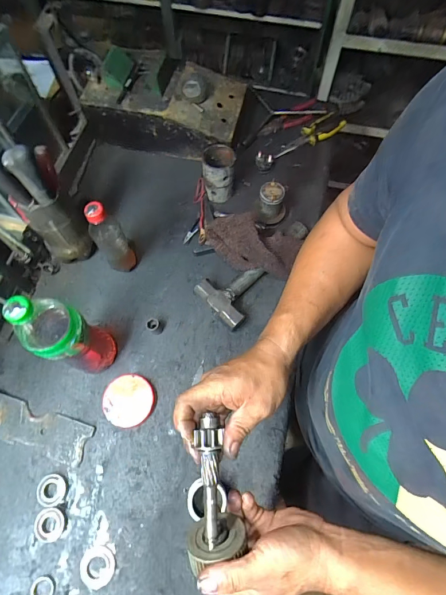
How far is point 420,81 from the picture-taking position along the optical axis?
128.9cm

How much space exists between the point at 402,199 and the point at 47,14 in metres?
0.82

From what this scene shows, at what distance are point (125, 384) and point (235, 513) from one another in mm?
302

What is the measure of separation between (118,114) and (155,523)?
0.80 meters

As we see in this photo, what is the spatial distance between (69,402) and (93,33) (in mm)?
1777

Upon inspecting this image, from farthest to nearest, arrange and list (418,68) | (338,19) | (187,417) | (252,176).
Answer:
(418,68)
(338,19)
(252,176)
(187,417)

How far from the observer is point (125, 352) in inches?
25.78

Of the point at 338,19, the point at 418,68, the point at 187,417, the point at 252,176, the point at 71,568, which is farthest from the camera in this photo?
the point at 418,68

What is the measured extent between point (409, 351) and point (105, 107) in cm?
77.3

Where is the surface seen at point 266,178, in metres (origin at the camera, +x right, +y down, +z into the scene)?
(0.101, -0.278, 0.795)

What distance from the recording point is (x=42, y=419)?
60.6cm

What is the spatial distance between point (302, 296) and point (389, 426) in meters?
0.18

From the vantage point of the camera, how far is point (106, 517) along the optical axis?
1.808ft

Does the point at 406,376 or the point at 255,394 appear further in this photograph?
the point at 255,394

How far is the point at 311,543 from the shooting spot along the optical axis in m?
0.34

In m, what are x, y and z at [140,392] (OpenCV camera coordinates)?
(-0.147, 0.168, 0.602)

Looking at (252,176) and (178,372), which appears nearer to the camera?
(178,372)

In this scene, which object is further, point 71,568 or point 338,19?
point 338,19

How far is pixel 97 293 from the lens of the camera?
69.7 centimetres

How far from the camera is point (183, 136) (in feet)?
2.52

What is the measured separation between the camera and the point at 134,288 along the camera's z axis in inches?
27.53

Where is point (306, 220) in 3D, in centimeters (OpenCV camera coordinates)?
(18.2, -16.9, 74.4)

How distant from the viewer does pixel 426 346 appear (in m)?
0.27
